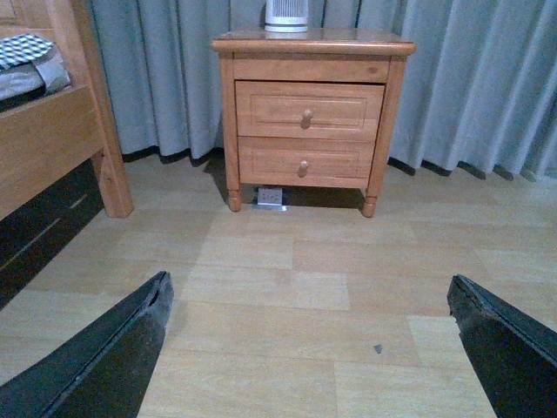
The small white socket box located at (271,197) is at a depth of 111.5 cm.
The depth of pixel (69,292) is 79.9 cm.
Going straight from pixel (302,319) to the small white socket box located at (271,197) covers 47.3 cm.
Seen from the camera, pixel (345,116) lies at a depth of 87.8 cm.
Straight-line distance, pixel (457,203) to pixel (345,116): 54.4 cm.
Measured in 3D, the distance from pixel (468,288) to pixel (149,18) is 118.6 cm.
The camera's distance to pixel (457,203) is greater than its distance to pixel (468,288) by 105.4 cm.
